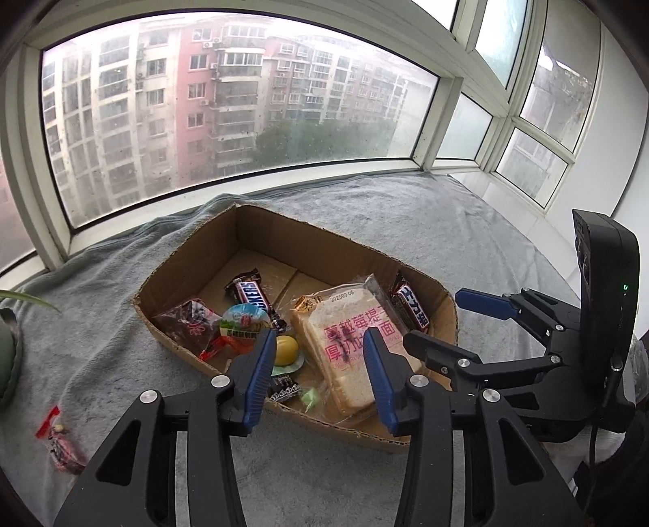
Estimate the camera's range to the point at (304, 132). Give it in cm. 40.4
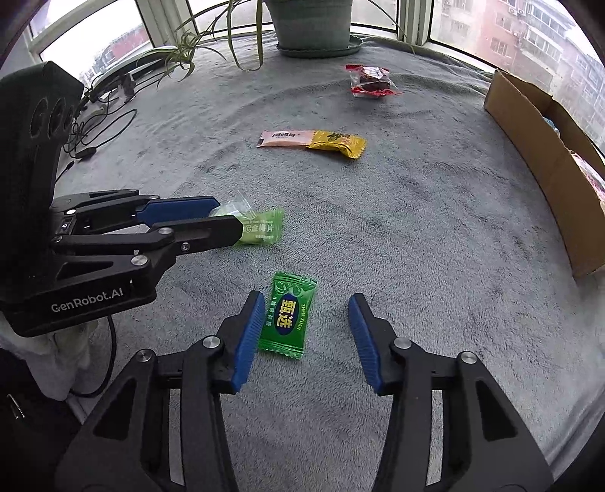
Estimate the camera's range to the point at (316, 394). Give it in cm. 10.0
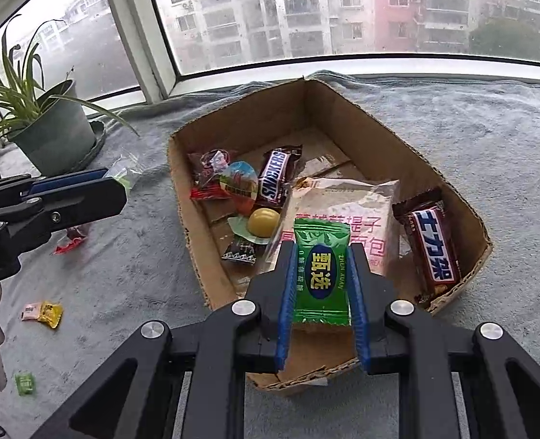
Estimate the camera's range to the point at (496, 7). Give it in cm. 25.6
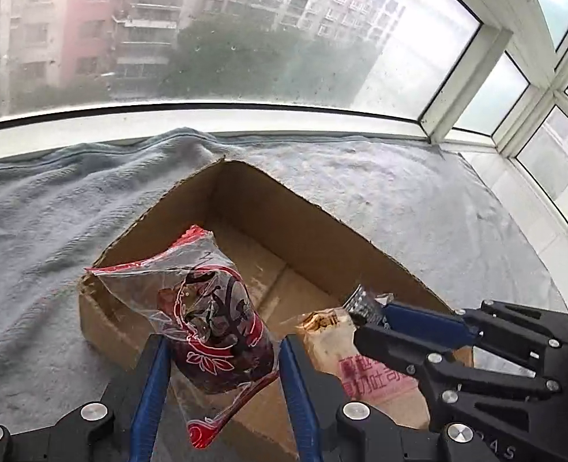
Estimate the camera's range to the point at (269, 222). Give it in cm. 29.0
